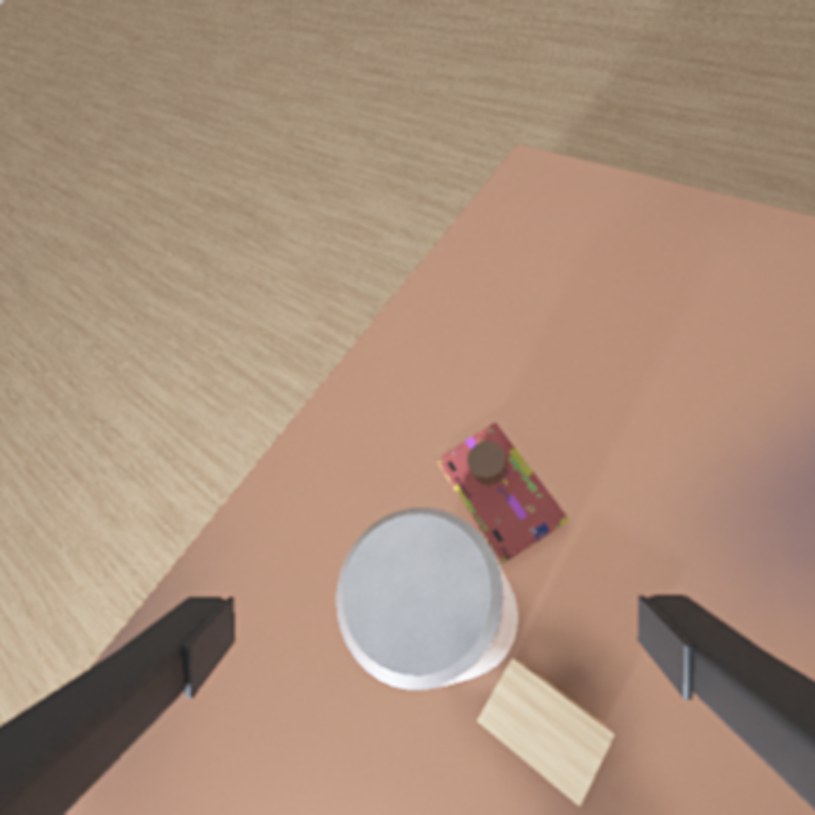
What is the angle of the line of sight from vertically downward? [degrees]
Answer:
30
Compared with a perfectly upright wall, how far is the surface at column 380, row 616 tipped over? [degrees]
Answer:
90
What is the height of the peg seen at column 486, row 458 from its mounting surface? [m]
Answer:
0.016
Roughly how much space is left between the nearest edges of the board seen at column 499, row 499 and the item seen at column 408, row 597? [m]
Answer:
0.005
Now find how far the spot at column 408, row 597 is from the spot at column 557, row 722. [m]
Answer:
0.102
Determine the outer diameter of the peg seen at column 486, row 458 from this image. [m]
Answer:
0.024
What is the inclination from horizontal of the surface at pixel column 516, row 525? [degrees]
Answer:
0
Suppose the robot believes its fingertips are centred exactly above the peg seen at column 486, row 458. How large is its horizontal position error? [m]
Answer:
0.101
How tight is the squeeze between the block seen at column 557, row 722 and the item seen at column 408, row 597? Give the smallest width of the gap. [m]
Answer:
0.005
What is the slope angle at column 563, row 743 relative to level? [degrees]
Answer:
0
